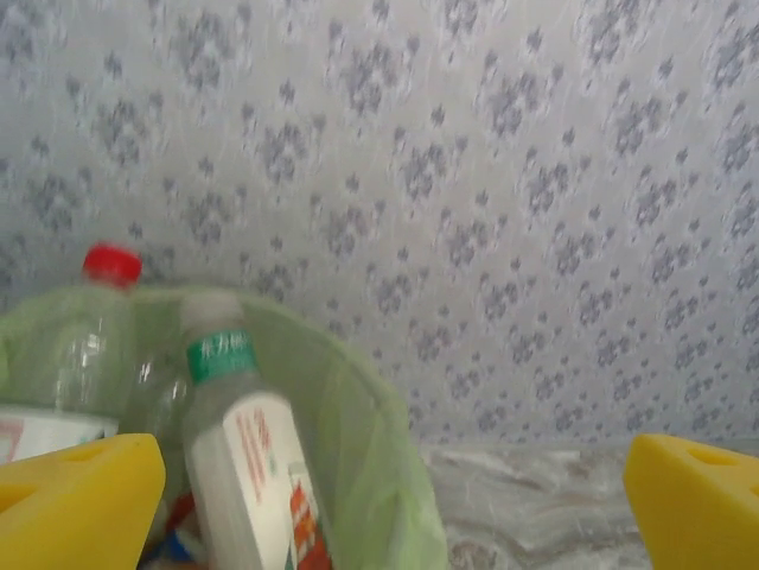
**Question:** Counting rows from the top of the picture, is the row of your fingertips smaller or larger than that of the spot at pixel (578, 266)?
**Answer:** Larger.

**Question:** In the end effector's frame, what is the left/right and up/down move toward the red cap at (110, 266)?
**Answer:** Left: 176 mm / down: 42 mm.

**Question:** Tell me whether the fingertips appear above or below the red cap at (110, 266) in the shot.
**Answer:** Below.

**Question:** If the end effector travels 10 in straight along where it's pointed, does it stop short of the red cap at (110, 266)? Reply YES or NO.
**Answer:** NO.

